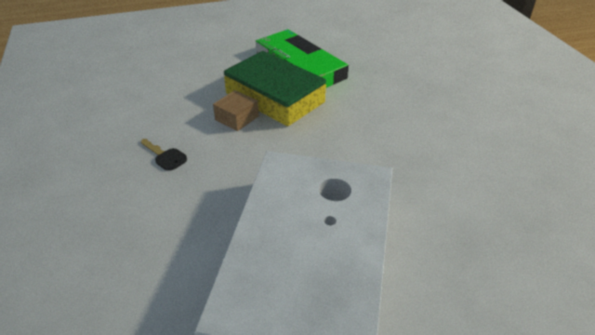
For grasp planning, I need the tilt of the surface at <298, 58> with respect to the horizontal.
0°
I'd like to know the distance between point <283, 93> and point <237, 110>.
0.051m
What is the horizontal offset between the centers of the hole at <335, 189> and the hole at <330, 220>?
0.034m
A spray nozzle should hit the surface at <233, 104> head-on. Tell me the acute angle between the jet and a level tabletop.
90°
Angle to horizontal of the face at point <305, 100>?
89°
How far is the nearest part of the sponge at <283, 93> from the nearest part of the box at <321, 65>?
0.005m
